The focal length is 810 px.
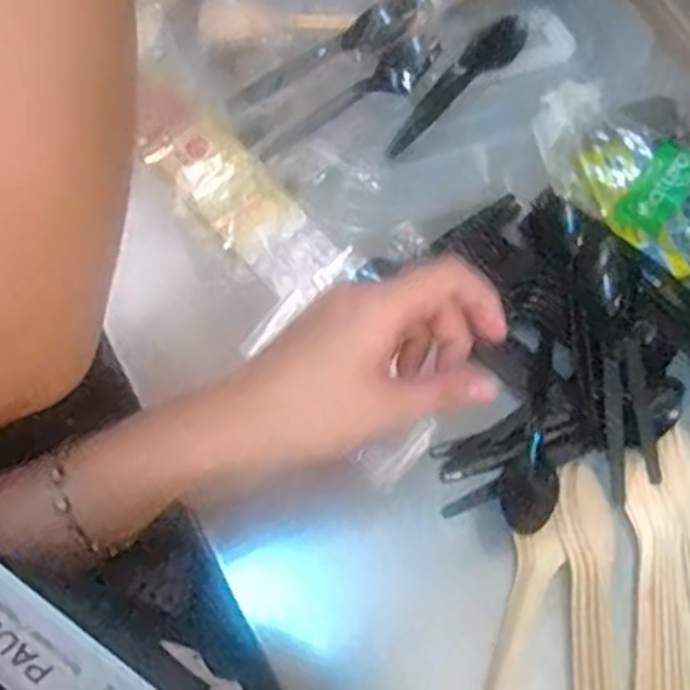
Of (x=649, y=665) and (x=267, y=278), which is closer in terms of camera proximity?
(x=649, y=665)

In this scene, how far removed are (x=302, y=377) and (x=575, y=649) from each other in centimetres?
21.4

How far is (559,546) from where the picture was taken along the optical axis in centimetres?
43.9

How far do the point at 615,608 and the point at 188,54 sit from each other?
440mm

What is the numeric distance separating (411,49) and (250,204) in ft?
0.501

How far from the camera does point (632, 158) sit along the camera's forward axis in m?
0.517

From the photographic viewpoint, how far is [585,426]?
464 mm

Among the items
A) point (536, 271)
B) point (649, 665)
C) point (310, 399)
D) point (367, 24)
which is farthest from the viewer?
point (367, 24)

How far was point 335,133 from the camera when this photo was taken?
1.682ft

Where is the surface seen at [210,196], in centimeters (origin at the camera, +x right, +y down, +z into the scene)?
(-8.4, -9.3, 50.0)

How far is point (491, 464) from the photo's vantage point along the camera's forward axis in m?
0.460

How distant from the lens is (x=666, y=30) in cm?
57.5

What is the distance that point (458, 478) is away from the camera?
462mm

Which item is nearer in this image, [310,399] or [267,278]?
[310,399]

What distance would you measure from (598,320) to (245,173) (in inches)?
9.22

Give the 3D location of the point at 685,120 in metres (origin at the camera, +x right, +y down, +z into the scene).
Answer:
(0.233, -0.154, 0.541)

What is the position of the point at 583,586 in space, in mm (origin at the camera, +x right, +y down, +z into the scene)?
(124, 124, 435)

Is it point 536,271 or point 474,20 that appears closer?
point 536,271

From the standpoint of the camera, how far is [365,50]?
0.525m

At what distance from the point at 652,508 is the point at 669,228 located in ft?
0.571

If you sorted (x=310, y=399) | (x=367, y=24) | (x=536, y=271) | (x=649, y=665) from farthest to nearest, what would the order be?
(x=367, y=24)
(x=536, y=271)
(x=649, y=665)
(x=310, y=399)

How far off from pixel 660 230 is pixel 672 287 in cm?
3.7

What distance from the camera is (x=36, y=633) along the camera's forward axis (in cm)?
24.0
